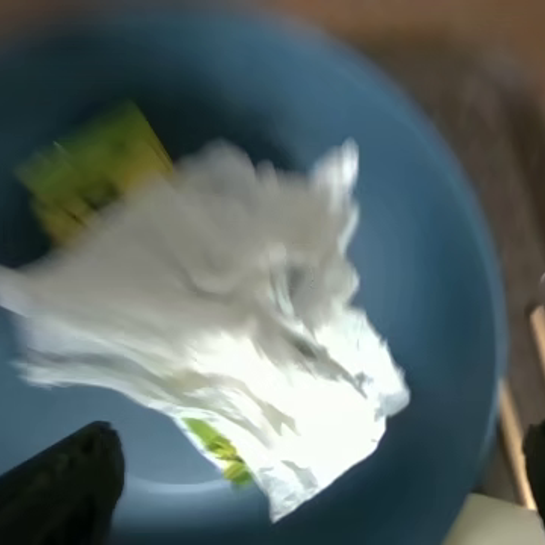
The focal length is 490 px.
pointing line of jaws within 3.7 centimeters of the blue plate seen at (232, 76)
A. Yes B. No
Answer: B
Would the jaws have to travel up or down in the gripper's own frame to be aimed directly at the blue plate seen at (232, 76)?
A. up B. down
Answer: A
